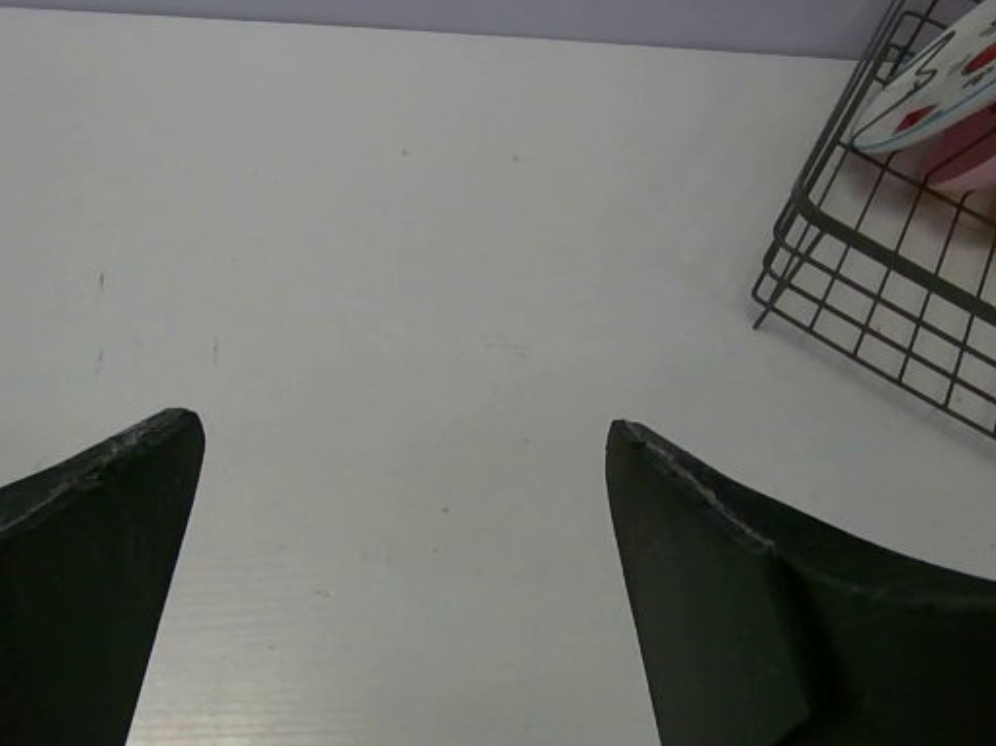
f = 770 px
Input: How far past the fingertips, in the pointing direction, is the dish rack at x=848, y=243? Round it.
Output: 22 cm.
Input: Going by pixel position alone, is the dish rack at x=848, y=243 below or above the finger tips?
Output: Above.
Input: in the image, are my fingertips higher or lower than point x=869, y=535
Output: Higher.
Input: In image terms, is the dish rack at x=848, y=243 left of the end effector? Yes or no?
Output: No.
